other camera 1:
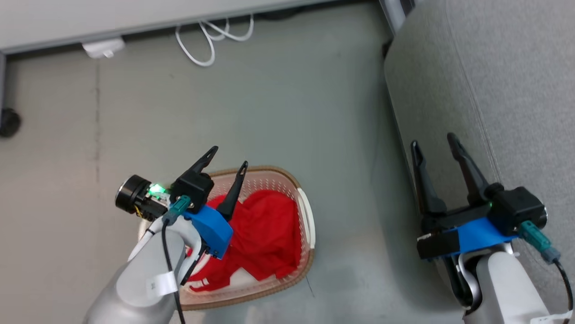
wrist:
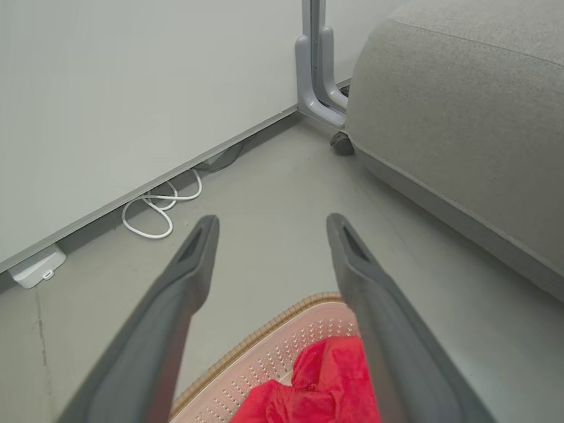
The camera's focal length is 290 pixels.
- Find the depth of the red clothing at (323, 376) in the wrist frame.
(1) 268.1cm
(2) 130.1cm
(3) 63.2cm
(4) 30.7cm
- 4
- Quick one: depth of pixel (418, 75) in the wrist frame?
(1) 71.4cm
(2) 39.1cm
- 2
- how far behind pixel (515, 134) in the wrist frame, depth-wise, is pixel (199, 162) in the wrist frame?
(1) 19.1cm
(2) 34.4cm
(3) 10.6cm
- 2
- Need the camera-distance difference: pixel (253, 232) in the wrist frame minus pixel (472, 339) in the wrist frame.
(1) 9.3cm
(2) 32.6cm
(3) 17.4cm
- 3
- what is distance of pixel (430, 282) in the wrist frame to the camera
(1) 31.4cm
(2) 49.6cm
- 2
